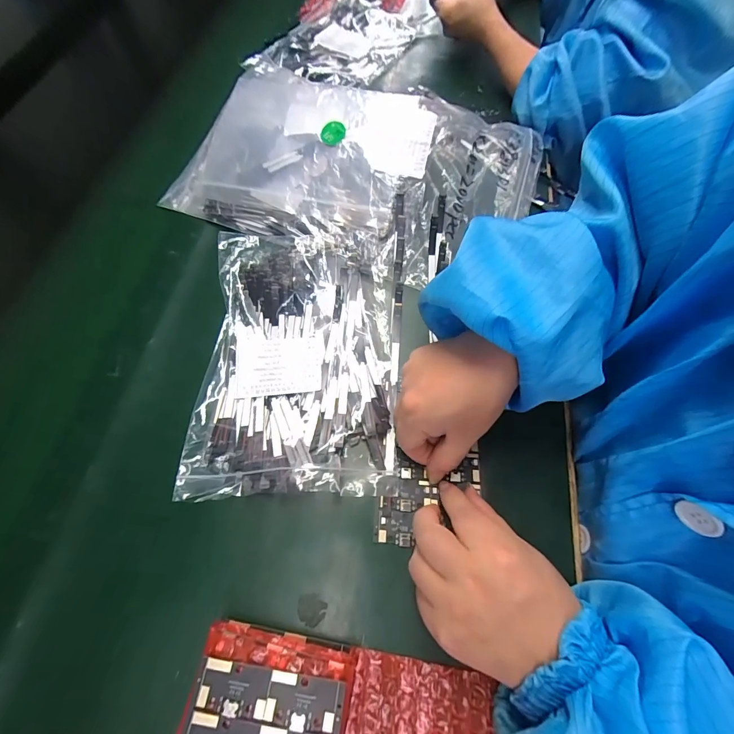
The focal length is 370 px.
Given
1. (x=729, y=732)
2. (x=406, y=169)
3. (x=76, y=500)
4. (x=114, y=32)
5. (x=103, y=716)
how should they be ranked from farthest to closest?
(x=114, y=32)
(x=406, y=169)
(x=76, y=500)
(x=103, y=716)
(x=729, y=732)

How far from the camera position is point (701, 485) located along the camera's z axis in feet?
0.59

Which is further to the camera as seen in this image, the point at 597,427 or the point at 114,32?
the point at 114,32

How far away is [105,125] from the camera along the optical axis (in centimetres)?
118.9

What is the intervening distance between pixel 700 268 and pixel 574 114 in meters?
0.32

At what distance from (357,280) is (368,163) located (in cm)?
11.5

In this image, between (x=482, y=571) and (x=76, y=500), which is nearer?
(x=482, y=571)

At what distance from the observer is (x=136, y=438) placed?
0.29 metres

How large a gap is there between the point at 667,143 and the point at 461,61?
0.45 m

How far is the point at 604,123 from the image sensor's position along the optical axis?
0.735 ft

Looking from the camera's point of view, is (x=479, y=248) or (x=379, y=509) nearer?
(x=479, y=248)

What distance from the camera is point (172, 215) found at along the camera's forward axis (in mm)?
384

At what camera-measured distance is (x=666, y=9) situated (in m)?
0.33

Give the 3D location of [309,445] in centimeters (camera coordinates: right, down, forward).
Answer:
(-4.2, 5.7, 26.7)

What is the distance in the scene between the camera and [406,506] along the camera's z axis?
0.864 ft

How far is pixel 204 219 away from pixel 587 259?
35.0 centimetres

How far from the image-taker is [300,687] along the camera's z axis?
195mm

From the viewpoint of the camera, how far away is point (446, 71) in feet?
1.70

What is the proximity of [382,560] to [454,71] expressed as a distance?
61.9cm

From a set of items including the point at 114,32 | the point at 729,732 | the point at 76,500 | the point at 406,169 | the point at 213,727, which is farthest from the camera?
the point at 114,32

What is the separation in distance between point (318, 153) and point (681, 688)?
436 millimetres

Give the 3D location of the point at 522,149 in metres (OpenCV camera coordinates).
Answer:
(0.165, -0.231, 0.389)

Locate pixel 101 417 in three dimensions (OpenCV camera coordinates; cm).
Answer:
(-20.9, 4.0, 29.0)
